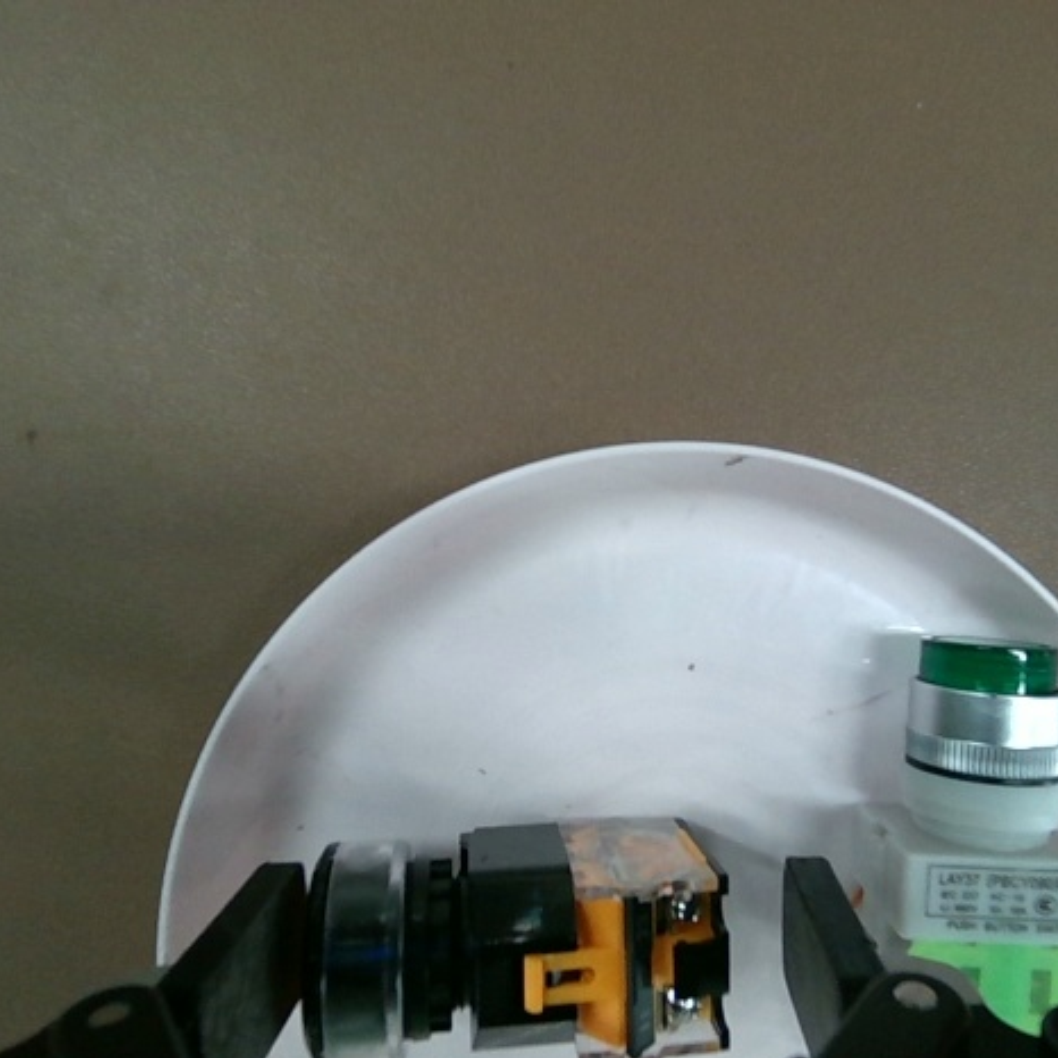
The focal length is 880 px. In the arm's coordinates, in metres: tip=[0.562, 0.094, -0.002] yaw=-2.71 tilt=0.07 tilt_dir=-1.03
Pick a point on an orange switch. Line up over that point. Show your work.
Orange switch: at (552, 943)
Going straight down, the gripper lands at: (549, 887)
Offset right in the image ≈ 0.003 m
Offset up in the image ≈ 0.002 m
Image right, in the arm's axes = (cos(yaw), sin(yaw)) = (cos(-2.71), sin(-2.71)) = (-0.908, -0.418)
Image up, in the arm's axes = (-sin(yaw), cos(yaw)) = (0.418, -0.908)
Move = offset right * image right + offset up * image up = 0.003 * (-0.908, -0.418) + 0.002 * (0.418, -0.908) = (-0.002, -0.003) m
Goal = tip + move = (0.562, 0.094) + (-0.002, -0.003) = (0.560, 0.091) m
Distance to move = sqrt((-0.002)^2 + (-0.003)^2) = 0.004 m
Lined up already (within 0.02 m)? 0.004 < 0.02, so yes
